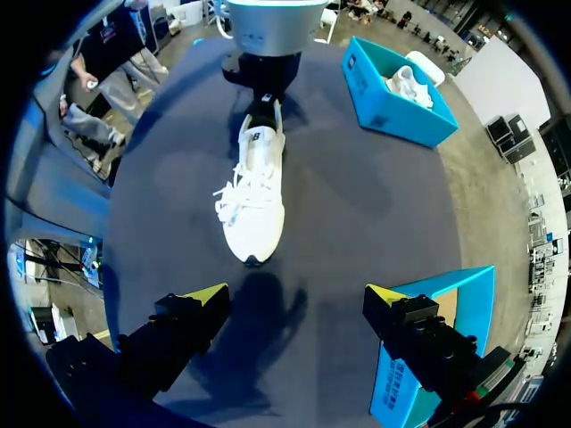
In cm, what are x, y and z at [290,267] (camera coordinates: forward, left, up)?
(33.0, 1.4, -8.6)

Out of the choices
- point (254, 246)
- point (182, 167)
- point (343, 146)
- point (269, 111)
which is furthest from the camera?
point (343, 146)

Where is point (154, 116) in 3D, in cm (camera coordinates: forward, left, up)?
(35.4, 40.4, 29.1)

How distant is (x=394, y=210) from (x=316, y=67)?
21.38 inches

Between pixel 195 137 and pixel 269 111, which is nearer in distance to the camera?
pixel 269 111

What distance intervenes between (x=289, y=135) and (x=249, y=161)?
156 mm

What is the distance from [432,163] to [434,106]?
0.208 m

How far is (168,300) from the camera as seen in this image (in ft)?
0.245

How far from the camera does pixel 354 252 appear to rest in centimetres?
35.7

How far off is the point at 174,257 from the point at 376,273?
1.321 feet

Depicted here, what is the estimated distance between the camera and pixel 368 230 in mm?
374

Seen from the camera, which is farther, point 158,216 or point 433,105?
point 433,105

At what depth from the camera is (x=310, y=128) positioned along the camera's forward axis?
1.351 feet

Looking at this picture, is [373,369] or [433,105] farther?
[433,105]

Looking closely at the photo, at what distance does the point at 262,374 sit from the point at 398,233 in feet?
1.368

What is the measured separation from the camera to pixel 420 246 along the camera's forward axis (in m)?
0.389

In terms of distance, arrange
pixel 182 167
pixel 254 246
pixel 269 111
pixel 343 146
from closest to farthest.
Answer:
pixel 254 246
pixel 269 111
pixel 182 167
pixel 343 146

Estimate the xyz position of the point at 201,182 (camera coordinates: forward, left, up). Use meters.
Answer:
(0.337, 0.195, 0.074)

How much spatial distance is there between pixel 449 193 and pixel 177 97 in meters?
0.891

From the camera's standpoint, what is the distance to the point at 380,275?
354mm

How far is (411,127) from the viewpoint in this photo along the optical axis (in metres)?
0.413

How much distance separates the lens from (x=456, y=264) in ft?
1.319

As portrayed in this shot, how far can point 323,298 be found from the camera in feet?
1.068
